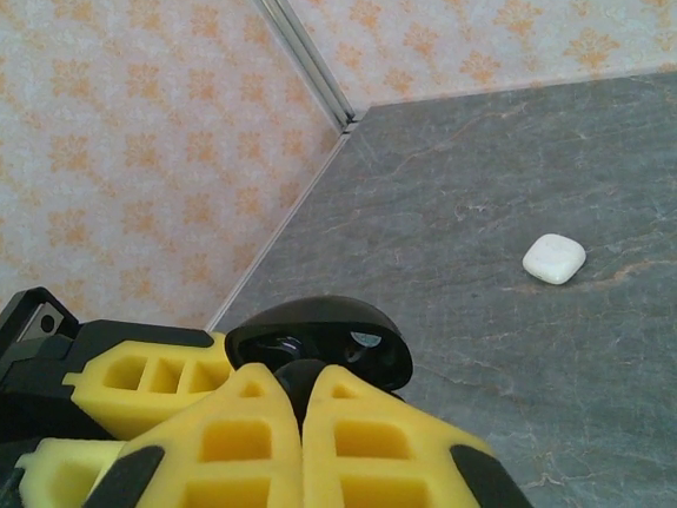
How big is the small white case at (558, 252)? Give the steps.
Physical size ≈ 4.5 cm
Opposite edges: (540, 278), (569, 238)
Apparent size = √((569 − 540)² + (278 − 238)²) = 49 px
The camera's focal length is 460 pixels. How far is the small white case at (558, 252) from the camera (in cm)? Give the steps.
Depth = focal length × physical size ÷ apparent size = 460 × 4.5 ÷ 49 = 42.2 cm
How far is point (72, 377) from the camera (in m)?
0.122
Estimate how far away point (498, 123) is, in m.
0.608
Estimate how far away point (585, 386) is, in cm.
34.9
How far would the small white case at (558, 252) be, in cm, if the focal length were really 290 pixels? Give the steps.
Depth = focal length × physical size ÷ apparent size = 290 × 4.5 ÷ 49 = 26.6 cm
